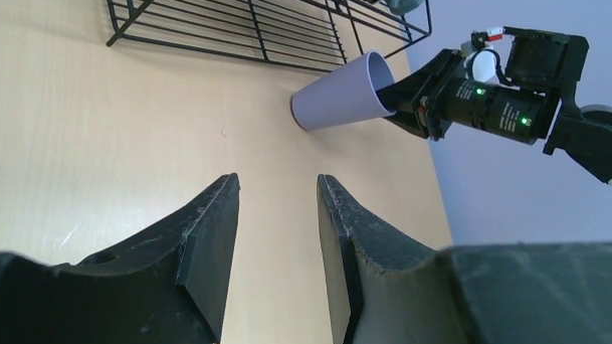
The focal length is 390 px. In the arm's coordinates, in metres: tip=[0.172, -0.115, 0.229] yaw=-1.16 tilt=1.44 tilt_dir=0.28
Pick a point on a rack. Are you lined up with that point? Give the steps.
Rack: pixel (224, 2)
Spot straight below the gripper: (66, 264)
Offset right in the image ≈ 0.106 m
Offset up in the image ≈ 0.348 m
Image right, in the arm's axes = (cos(yaw), sin(yaw)) = (cos(-1.16), sin(-1.16)) = (0.399, -0.917)
Image up, in the arm's axes = (-sin(yaw), cos(yaw)) = (0.917, 0.399)
Move = offset right × image right + offset up × image up = 0.106 × (0.399, -0.917) + 0.348 × (0.917, 0.399) = (0.361, 0.042) m
Target = tip + move = (0.172, -0.115) + (0.361, 0.042) = (0.533, -0.073) m
Distance to move = √(0.361² + 0.042²) = 0.363 m
Lined up (within 0.02 m)? 0.363 ≥ 0.02, so no
